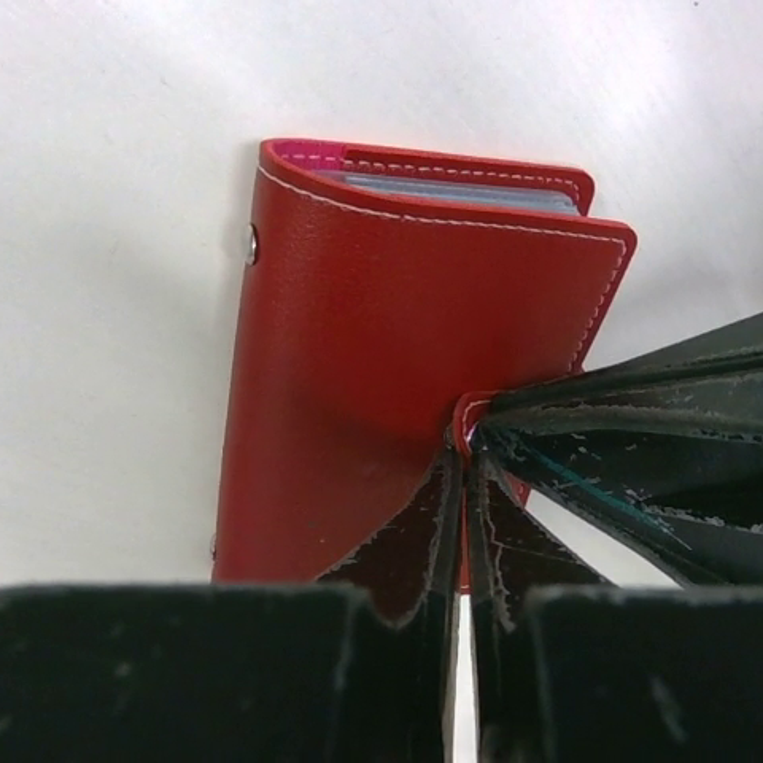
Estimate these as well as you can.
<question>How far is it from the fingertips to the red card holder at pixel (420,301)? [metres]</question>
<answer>0.040</answer>
